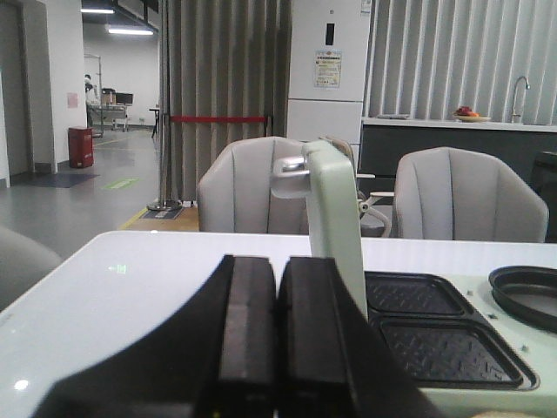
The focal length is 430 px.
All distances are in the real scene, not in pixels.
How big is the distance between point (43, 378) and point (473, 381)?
418 mm

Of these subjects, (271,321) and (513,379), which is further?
(513,379)

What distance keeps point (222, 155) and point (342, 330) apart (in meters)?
1.42

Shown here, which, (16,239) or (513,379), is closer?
(513,379)

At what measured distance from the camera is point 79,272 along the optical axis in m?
0.71

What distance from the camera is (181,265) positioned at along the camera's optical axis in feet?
2.47

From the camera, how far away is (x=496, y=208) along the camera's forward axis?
4.536 feet

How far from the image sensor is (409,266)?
79.3cm

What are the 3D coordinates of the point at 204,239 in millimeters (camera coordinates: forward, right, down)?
(893, -156, 105)

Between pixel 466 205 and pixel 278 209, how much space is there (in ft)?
2.07

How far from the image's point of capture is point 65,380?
0.206ft

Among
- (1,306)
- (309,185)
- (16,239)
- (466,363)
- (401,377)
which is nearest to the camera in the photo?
(401,377)

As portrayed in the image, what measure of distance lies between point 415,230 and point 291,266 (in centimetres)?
131.3

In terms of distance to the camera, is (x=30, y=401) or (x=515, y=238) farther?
(x=515, y=238)

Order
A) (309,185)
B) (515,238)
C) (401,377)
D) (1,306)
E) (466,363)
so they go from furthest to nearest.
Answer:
(515,238) > (1,306) > (466,363) > (309,185) > (401,377)

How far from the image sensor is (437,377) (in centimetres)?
38.0

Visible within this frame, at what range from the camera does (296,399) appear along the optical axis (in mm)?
70

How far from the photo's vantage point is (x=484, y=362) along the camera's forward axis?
40.8cm

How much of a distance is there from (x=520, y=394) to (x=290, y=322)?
369 mm

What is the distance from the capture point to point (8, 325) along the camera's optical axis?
0.54 metres

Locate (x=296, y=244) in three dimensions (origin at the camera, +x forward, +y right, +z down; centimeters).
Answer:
(88.8, 3.6, 11.4)

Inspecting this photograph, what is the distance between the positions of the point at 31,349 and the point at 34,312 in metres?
0.10

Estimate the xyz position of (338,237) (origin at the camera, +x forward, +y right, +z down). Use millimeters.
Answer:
(335, 46, 37)
